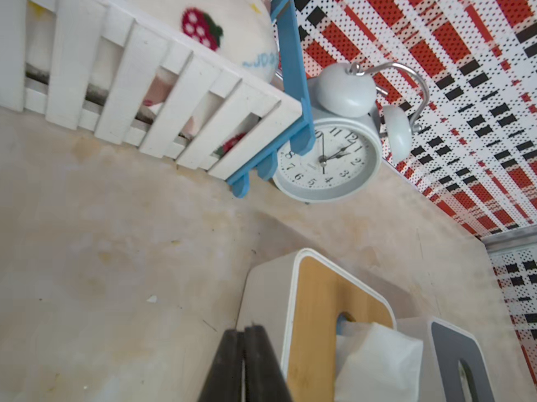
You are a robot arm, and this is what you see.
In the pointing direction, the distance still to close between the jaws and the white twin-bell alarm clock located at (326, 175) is 19.8 centimeters.
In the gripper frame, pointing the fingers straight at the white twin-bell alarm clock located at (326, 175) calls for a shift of 8.7 centimeters right and 3.1 centimeters down.
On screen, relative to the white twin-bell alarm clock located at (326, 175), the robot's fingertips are lower.
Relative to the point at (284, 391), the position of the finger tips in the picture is higher.
